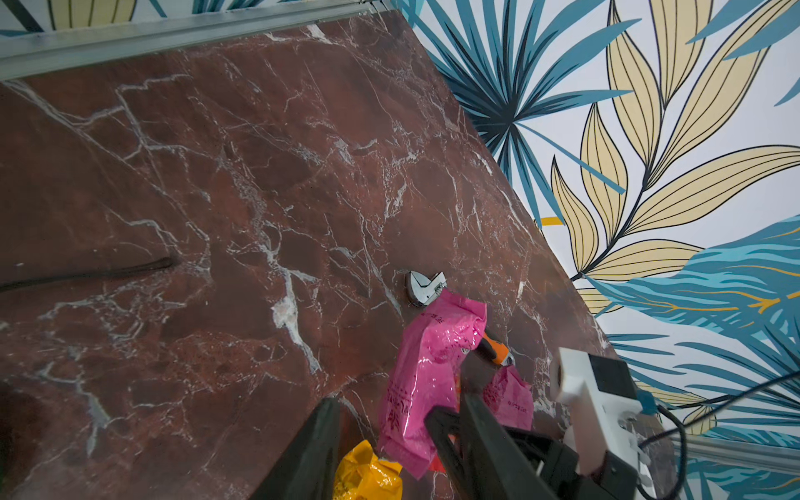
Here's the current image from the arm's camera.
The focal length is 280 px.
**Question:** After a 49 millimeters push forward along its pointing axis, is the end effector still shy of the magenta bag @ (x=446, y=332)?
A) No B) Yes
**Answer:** B) Yes

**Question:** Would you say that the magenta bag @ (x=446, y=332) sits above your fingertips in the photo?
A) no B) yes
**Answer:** B) yes

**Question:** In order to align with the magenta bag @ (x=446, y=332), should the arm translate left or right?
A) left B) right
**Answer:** B) right

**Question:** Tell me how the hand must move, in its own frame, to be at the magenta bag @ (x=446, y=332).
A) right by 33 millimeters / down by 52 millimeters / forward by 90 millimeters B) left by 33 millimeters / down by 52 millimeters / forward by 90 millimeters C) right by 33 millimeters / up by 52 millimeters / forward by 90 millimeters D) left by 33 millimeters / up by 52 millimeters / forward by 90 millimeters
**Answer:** A) right by 33 millimeters / down by 52 millimeters / forward by 90 millimeters

